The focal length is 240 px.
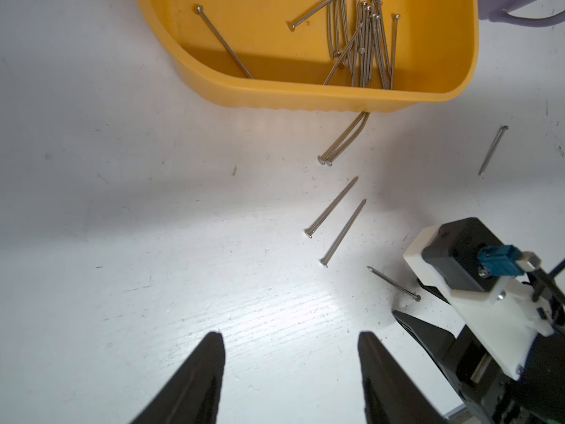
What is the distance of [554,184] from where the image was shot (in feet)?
1.097

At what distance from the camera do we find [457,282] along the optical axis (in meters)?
0.142

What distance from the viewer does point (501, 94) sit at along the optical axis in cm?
29.1

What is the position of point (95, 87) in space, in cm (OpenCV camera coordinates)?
(-12.5, -7.9, 16.5)

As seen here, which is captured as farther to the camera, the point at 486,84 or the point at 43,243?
the point at 486,84

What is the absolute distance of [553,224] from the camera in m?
0.336

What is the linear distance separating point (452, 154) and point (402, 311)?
17.8 cm

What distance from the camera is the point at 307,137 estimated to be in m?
0.212

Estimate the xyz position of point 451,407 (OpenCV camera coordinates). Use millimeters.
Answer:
(205, 220, 280)

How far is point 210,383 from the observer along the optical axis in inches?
3.32

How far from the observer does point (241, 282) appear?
0.653 ft

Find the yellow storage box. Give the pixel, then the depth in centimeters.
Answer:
(325, 93), 14.3 centimeters

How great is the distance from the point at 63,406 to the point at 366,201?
27.1cm

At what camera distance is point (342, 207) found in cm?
22.5

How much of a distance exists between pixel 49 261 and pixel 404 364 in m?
0.323

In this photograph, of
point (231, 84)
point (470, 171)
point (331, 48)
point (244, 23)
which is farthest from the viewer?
point (470, 171)

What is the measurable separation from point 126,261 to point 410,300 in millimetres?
269

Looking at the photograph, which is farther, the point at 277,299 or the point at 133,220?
the point at 277,299
